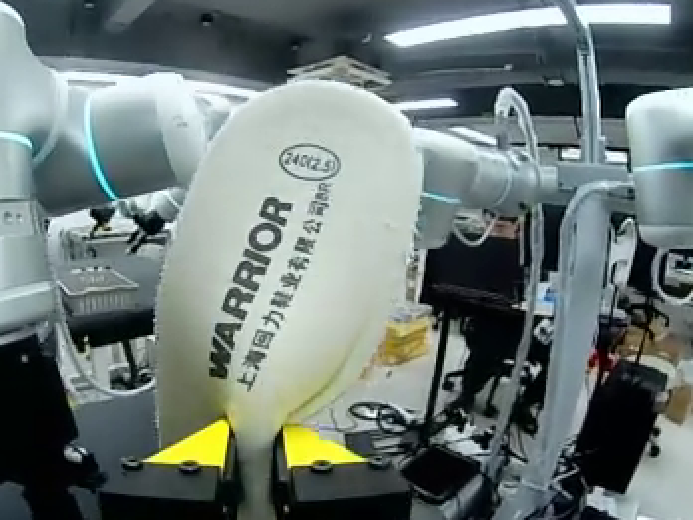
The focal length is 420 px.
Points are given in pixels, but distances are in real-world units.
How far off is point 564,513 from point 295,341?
132.6 cm

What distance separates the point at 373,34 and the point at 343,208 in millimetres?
5279

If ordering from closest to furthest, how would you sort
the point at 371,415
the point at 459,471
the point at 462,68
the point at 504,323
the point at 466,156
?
the point at 466,156 < the point at 459,471 < the point at 504,323 < the point at 371,415 < the point at 462,68

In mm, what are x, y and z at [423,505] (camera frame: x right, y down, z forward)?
(250, 684, 1042)

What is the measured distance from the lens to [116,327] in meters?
1.237

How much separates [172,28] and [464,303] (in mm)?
4548

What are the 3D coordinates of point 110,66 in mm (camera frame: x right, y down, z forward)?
(-2557, -2255, 3860)

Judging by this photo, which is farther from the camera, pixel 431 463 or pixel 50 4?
pixel 50 4

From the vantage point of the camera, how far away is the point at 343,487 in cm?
7.6

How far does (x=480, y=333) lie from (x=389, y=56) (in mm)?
4170

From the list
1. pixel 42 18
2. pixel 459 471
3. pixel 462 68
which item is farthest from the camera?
pixel 462 68

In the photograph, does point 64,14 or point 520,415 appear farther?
point 64,14

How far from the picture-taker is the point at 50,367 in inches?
8.40

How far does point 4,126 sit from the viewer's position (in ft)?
0.597

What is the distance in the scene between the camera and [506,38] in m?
4.119

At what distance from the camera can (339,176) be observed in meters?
0.115

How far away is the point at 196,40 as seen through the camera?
14.423ft

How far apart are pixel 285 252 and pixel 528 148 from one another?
3.510ft

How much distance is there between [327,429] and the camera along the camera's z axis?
6.585 ft

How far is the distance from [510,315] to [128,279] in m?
1.420

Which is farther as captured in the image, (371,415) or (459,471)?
(371,415)

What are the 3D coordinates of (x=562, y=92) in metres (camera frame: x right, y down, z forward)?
(2.797, -2.041, 4.480)

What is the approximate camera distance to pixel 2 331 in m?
0.173
